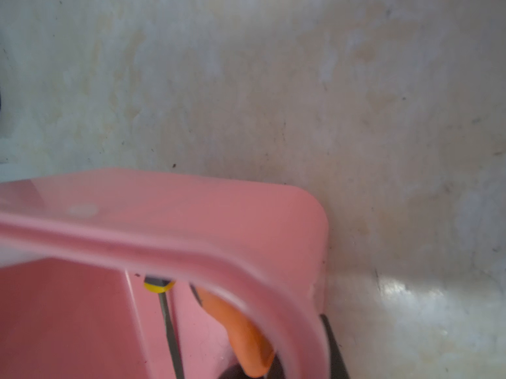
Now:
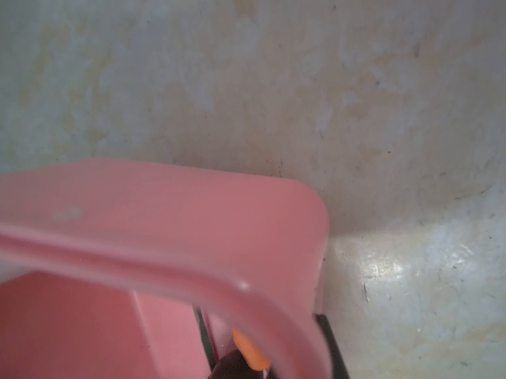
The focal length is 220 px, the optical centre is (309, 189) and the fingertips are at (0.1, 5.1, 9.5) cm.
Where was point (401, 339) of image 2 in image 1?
[421, 342]
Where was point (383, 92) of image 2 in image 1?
[395, 21]
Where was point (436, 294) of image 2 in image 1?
[469, 286]
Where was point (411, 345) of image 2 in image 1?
[435, 352]
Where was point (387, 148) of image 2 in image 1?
[401, 93]
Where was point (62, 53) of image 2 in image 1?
[109, 38]
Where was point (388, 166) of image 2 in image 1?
[403, 116]
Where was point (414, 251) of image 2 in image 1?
[437, 226]
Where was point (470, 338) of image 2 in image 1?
out of view
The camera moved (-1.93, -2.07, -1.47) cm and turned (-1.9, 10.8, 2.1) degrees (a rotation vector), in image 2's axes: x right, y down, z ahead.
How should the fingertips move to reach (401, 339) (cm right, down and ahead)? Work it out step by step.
In image 1: (421, 342)
Lens distortion: small
Corrected for the turn = (421, 342) rotated by (1.9, -10.8, -2.1) degrees = (376, 318)
Parallax in x = 376 - 401 = -25 px
Pixels from centre = 376 - 309 = 67 px
Depth = (focal length * move right - pixels from centre * move ahead) / parallax = (220 * (-1.93) - 67 * (-1.47)) / (-25) = (-424.6 - (-98.49)) / (-25) = -326.11 / (-25) = 13.0 cm
Right of the camera ~ 5.5 cm
Down from the camera ~ 8.3 cm
From the fingertips = (right, down, depth) - fingertips = (5.5, 8.3, 13.0) - (0.1, 5.1, 9.5) = (5.4, 3.2, 3.5) cm
Would the fingertips close on that exact spot? no
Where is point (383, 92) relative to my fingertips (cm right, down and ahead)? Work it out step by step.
In image 1: (395, 21)
Lens distortion: small
Corrected for the turn = (395, 21) rotated by (1.9, -10.8, -2.1) degrees = (346, 16)
Parallax in y = 16 - 92 = -76 px
Pixels from centre = 16 - 189 = -173 px
Depth = (focal length * move down - pixels from centre * move ahead) / parallax = (220 * (-2.07) - (-173) * (-1.47)) / (-76) = (-455.4 - 254.31) / (-76) = -709.71 / (-76) = 9.3 cm
Right of the camera ~ 3.2 cm
Down from the camera ~ -3.9 cm
From the fingertips = (right, down, depth) - fingertips = (3.2, -3.9, 9.3) - (0.1, 5.1, 9.5) = (3.1, -9.0, -0.2) cm
Would the fingertips close on that exact spot? no
